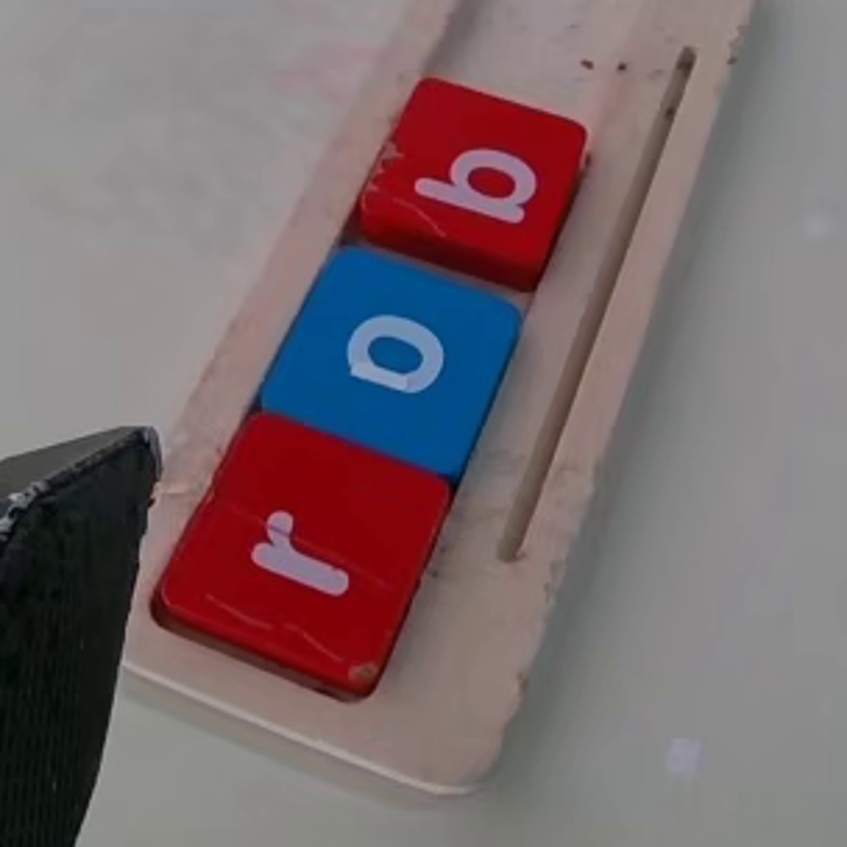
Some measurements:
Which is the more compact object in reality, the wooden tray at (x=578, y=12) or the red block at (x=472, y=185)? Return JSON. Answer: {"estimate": "red block"}
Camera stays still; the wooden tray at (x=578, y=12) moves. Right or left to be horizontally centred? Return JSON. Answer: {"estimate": "left"}
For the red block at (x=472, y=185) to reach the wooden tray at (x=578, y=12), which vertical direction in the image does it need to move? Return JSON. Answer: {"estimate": "up"}
